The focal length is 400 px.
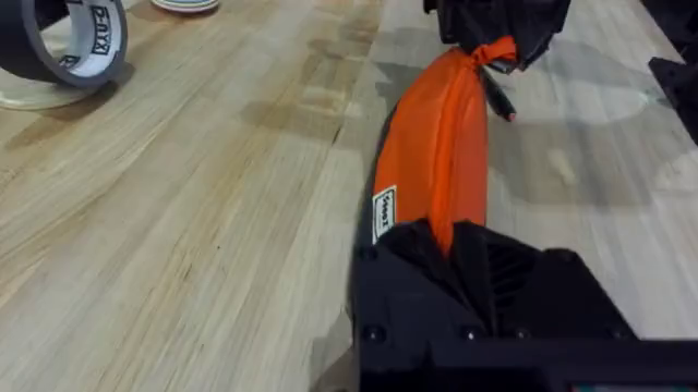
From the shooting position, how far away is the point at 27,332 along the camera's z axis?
0.212 m

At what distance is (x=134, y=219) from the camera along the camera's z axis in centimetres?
26.8

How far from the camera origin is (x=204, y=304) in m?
0.237

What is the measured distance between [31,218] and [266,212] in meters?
0.150

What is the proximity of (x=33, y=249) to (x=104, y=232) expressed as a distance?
0.039 metres

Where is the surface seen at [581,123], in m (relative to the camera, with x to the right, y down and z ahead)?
(0.258, -0.084, 0.434)

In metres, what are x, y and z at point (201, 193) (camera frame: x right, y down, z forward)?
(-0.106, -0.005, 0.292)

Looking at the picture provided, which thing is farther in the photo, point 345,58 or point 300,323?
point 345,58

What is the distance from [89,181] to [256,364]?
181 mm

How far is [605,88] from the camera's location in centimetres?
49.6

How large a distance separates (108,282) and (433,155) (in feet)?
0.669

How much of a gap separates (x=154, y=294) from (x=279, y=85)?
0.238 m

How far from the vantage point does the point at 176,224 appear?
0.271 metres

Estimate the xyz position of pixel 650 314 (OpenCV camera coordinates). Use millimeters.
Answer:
(216, 81, 282)

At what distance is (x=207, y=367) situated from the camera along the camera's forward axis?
214 mm

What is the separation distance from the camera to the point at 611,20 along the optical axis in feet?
2.161

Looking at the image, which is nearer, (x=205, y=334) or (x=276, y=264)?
(x=205, y=334)

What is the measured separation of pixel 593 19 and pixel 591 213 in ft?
1.572

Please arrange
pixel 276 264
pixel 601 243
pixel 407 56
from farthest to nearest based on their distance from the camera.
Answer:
1. pixel 407 56
2. pixel 601 243
3. pixel 276 264

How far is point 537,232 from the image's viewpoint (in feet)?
1.042

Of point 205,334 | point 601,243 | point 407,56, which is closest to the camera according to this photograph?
point 205,334

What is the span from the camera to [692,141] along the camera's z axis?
44.6 cm

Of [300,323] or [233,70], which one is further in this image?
[233,70]
